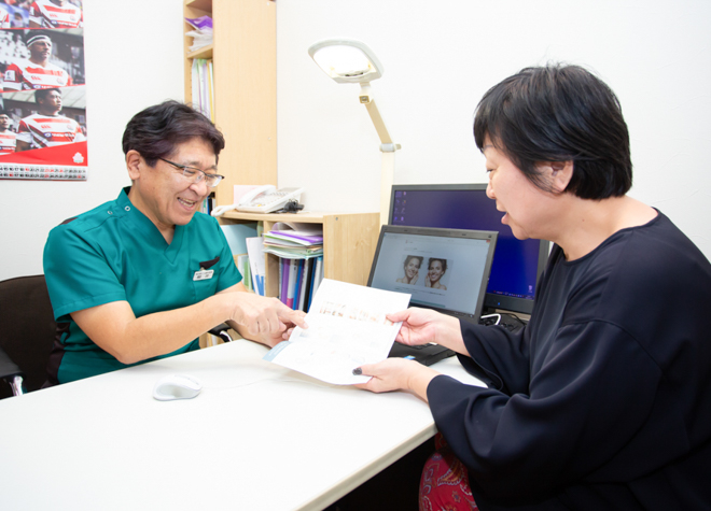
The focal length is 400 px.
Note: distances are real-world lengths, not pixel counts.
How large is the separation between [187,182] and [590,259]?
1017 millimetres

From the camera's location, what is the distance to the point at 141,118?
44.6 inches

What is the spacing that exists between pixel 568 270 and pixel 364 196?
1.30 m

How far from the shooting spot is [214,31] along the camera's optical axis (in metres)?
1.97

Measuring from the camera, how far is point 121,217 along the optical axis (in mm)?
1121

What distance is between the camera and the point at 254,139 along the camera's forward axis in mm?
2234

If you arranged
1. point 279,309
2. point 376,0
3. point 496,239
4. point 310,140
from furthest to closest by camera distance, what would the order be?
point 310,140 > point 376,0 > point 496,239 > point 279,309

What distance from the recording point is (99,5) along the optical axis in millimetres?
1976

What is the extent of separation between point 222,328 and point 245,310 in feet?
1.49

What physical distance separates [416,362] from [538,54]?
1.25m

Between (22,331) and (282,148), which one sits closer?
(22,331)

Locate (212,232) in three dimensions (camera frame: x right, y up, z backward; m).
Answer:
(-0.49, 0.08, -1.38)

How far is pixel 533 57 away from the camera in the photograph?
1489 mm

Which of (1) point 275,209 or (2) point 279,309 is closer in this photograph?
(2) point 279,309

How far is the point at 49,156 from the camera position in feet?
6.12

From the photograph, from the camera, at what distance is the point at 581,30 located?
139cm

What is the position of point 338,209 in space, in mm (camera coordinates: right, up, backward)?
(-88, 244, -2111)

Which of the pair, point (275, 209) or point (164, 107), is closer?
point (164, 107)

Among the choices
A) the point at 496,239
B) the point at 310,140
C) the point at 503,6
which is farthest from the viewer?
the point at 310,140

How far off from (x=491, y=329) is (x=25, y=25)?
229 centimetres

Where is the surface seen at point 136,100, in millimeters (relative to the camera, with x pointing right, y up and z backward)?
(-1177, 833, -2152)

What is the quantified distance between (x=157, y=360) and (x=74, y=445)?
387 mm

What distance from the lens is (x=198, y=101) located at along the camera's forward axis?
7.29 feet
